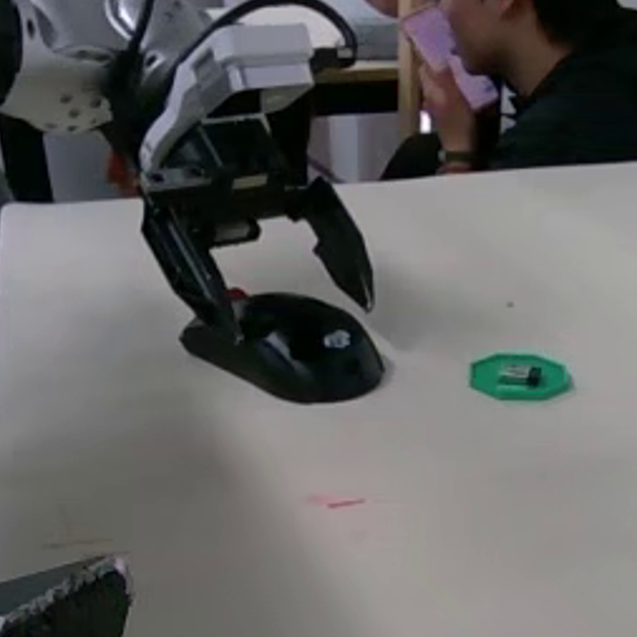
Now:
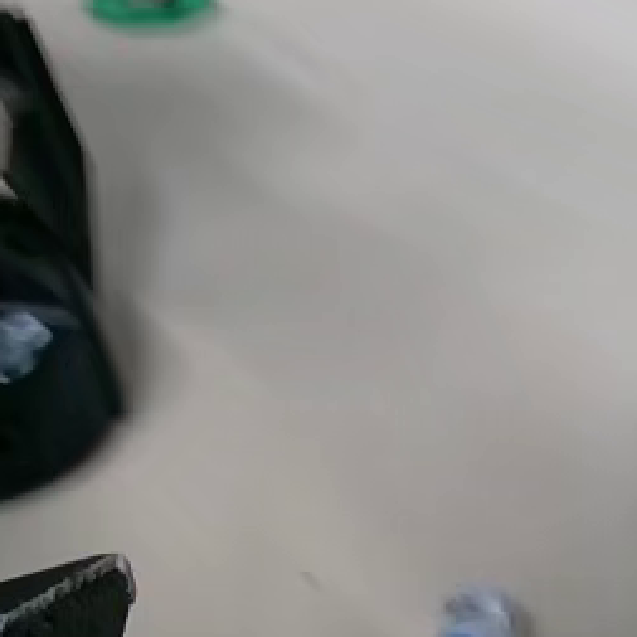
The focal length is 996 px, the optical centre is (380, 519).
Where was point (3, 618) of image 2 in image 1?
on the gripper
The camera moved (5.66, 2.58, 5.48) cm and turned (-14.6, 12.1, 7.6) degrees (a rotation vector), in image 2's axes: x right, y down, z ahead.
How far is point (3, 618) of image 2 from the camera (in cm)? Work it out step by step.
Match in image 1: it moves with the camera, so can't triangulate
Depth by eye ≈ 7.3 cm
